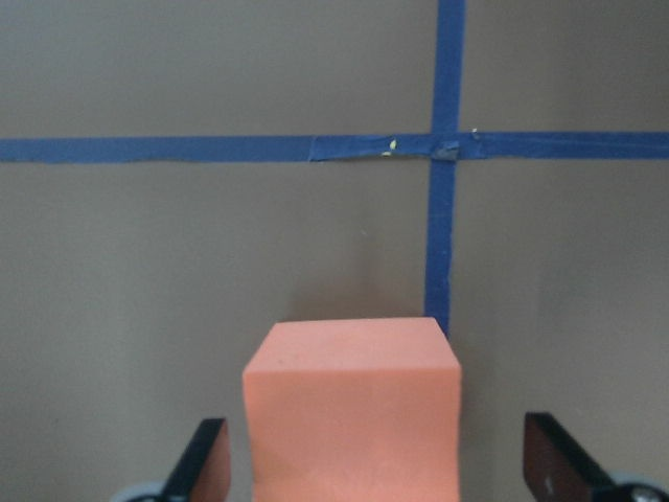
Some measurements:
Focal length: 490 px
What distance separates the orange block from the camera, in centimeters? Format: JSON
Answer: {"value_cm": 13}
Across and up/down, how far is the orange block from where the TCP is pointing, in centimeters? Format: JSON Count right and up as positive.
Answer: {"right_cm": -1, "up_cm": 2}
